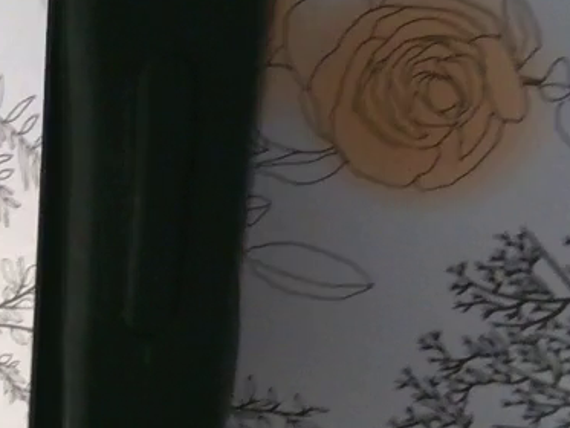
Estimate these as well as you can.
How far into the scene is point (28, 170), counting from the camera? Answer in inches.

~4.8 in.

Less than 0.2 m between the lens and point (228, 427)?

Yep.

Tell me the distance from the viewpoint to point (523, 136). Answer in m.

~0.091 m.

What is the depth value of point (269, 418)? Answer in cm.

~11.2 cm.

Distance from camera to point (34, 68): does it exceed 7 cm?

Yep.

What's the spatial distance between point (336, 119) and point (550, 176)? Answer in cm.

~2.9 cm.

